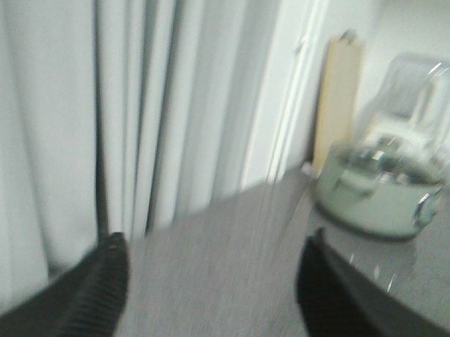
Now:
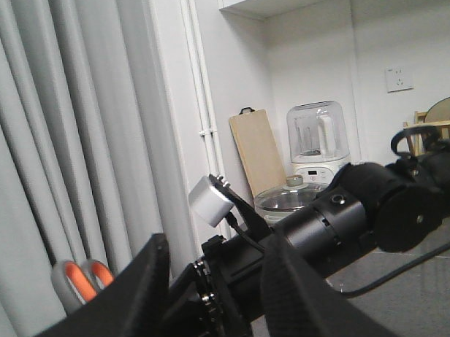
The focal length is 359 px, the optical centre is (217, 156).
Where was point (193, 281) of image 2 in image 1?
moved
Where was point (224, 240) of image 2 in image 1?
moved
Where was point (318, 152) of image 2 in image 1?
[408, 118]
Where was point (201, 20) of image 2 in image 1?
out of view
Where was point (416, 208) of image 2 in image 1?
moved
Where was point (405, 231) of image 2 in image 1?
moved
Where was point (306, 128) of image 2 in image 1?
[404, 85]
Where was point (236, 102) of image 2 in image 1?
[343, 22]
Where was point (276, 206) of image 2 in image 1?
[356, 161]
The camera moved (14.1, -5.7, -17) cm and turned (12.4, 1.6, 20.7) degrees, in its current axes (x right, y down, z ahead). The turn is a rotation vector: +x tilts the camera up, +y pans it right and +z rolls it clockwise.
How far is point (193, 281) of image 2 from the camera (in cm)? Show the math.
Same point in image 1: it moved, so can't triangulate
Estimated depth ≈ 27.9 cm
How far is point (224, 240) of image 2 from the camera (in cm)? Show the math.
Same point in image 1: it moved, so can't triangulate
Estimated depth ≈ 29.7 cm
